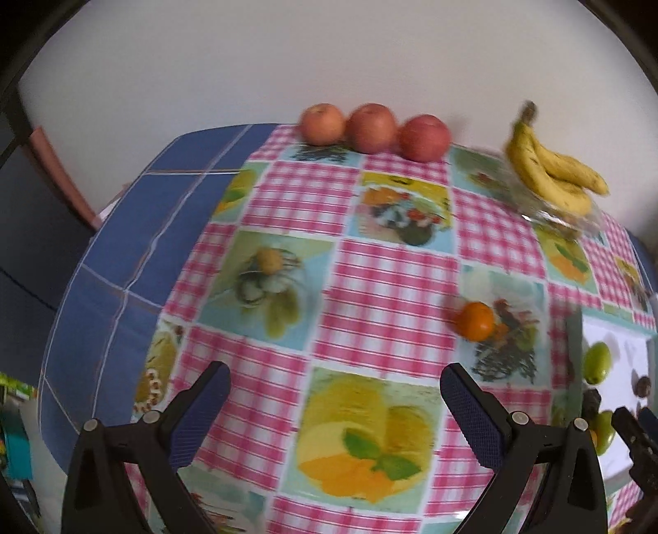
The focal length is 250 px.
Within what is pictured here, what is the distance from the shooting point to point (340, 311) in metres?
0.221

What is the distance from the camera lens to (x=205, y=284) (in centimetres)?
24.0

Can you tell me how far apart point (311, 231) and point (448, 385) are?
0.684ft

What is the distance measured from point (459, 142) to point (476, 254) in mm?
250

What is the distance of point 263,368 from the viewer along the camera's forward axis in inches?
7.89

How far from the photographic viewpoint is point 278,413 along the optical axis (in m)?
0.183

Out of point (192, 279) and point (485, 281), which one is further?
point (192, 279)

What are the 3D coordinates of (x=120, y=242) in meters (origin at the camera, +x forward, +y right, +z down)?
(0.284, -0.331, -0.073)

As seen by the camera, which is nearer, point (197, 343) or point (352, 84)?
point (197, 343)

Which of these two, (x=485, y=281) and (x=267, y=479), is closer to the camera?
(x=267, y=479)

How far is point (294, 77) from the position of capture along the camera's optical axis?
0.311 meters

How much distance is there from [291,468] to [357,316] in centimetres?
14.2

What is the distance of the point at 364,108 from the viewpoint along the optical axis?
284 millimetres

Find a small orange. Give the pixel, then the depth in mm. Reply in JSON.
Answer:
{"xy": [476, 321], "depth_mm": 184}

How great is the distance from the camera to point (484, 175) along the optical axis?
0.306m

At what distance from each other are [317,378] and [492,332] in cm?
16.6

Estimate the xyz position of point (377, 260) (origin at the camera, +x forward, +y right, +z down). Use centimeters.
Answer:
(24.1, 4.3, -2.8)

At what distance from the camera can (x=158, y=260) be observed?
26.0 centimetres
